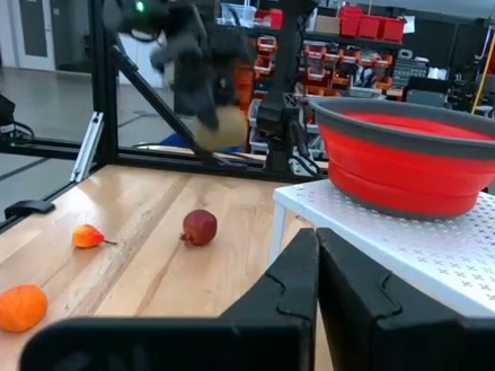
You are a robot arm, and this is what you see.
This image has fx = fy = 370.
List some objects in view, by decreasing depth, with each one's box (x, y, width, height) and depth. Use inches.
red storage bin: [381, 18, 25, 24], 85.6 in
red storage bin: [357, 15, 26, 24], 85.0 in
red storage bin: [339, 15, 22, 22], 84.8 in
dark red pomegranate: [180, 210, 38, 36], 19.1 in

